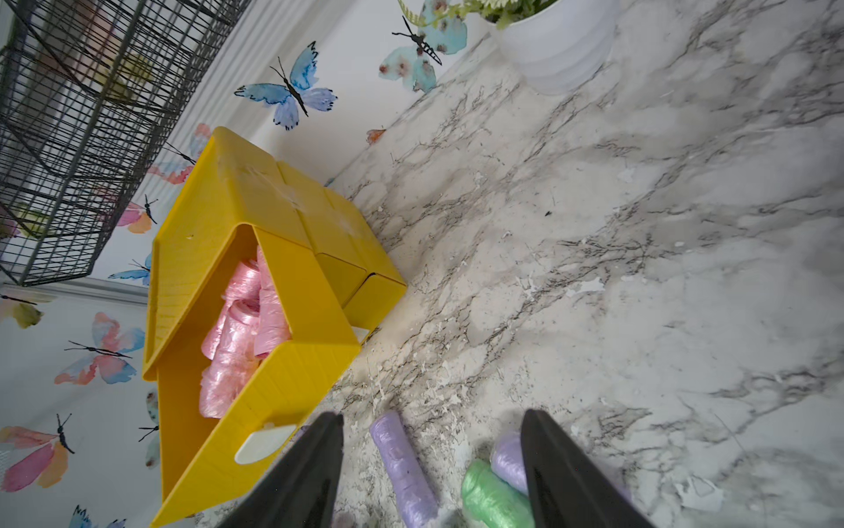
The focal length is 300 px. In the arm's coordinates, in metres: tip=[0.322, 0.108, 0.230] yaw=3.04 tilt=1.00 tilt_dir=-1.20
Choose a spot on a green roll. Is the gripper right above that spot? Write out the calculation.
Green roll: pixel (493, 503)
Spot straight below the gripper: (570, 407)
Offset right in the picture: about -0.067 m
Offset up in the picture: about -0.071 m
Picture right, in the arm's axes = (cos(yaw), sin(yaw)) = (cos(3.04), sin(3.04)) = (-0.995, 0.101)
Picture up, in the arm's axes = (-sin(yaw), cos(yaw)) = (-0.101, -0.995)
Move = offset right * picture right + offset up * picture up = -0.067 * (-0.995, 0.101) + (-0.071) * (-0.101, -0.995) = (0.074, 0.064) m
New position = tip + move = (0.322, 0.108) + (0.074, 0.064) = (0.396, 0.172) m
Distance to move = sqrt(0.074^2 + 0.064^2) = 0.098 m
Lined up (within 0.02 m)? 0.098 >= 0.02, so no
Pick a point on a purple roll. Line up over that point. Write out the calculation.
Purple roll: pixel (414, 496)
Spot straight below the gripper: (570, 407)
Offset right in the picture: about -0.153 m
Offset up in the picture: about -0.081 m
Picture right, in the arm's axes = (cos(yaw), sin(yaw)) = (cos(3.04), sin(3.04)) = (-0.995, 0.101)
Picture up, in the arm's axes = (-sin(yaw), cos(yaw)) = (-0.101, -0.995)
Move = offset right * picture right + offset up * picture up = -0.153 * (-0.995, 0.101) + (-0.081) * (-0.101, -0.995) = (0.160, 0.065) m
New position = tip + move = (0.322, 0.108) + (0.160, 0.065) = (0.482, 0.173) m
Distance to move = sqrt(0.160^2 + 0.065^2) = 0.173 m
Lined up before the move (within 0.02 m)? 0.173 >= 0.02, so no
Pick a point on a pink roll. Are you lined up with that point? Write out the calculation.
Pink roll: pixel (233, 367)
Spot straight below the gripper: (570, 407)
Offset right in the picture: about -0.248 m
Offset up in the picture: about 0.027 m
Picture right, in the arm's axes = (cos(yaw), sin(yaw)) = (cos(3.04), sin(3.04)) = (-0.995, 0.101)
Picture up, in the arm's axes = (-sin(yaw), cos(yaw)) = (-0.101, -0.995)
Move = offset right * picture right + offset up * picture up = -0.248 * (-0.995, 0.101) + 0.027 * (-0.101, -0.995) = (0.244, -0.052) m
New position = tip + move = (0.322, 0.108) + (0.244, -0.052) = (0.566, 0.056) m
Distance to move = sqrt(0.244^2 + (-0.052)^2) = 0.249 m
Lined up (within 0.02 m)? 0.249 >= 0.02, so no
